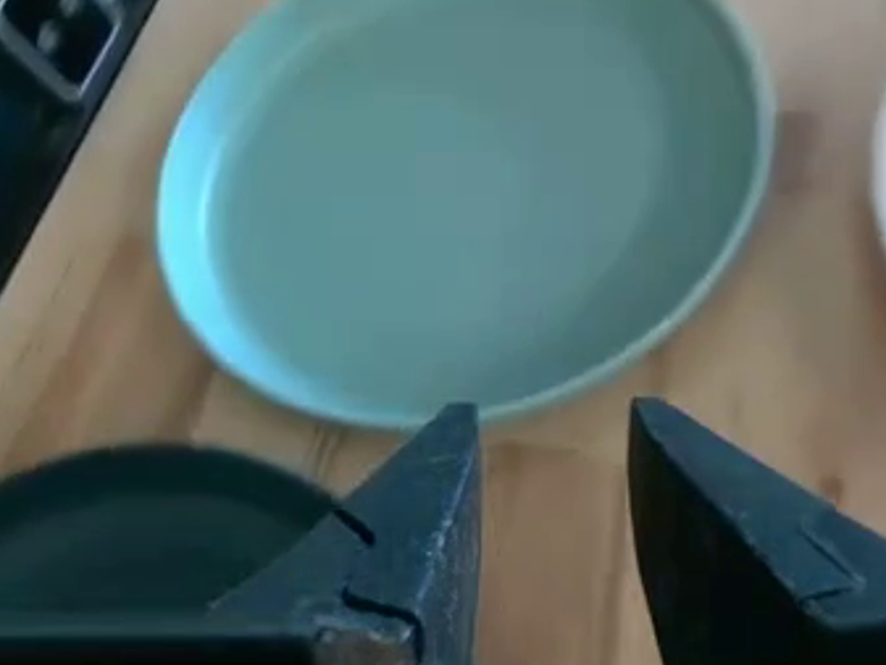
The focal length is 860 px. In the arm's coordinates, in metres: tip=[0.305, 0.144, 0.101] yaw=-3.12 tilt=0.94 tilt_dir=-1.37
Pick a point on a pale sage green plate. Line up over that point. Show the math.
Pale sage green plate: at (466, 172)
Where the gripper would land: (630, 610)
Offset right in the picture ≈ -0.038 m
Offset up in the picture ≈ 0.134 m
Picture right, in the arm's axes = (cos(yaw), sin(yaw)) = (cos(-3.12), sin(-3.12)) = (-1.000, -0.022)
Picture up, in the arm's axes = (-sin(yaw), cos(yaw)) = (0.022, -1.000)
Move = offset right * picture right + offset up * picture up = -0.038 * (-1.000, -0.022) + 0.134 * (0.022, -1.000) = (0.041, -0.133) m
Goal = tip + move = (0.305, 0.144) + (0.041, -0.133) = (0.346, 0.011) m
Length of the move = sqrt(0.041^2 + (-0.133)^2) = 0.139 m
Lined up before the move (within 0.02 m)? 0.139 >= 0.02, so no
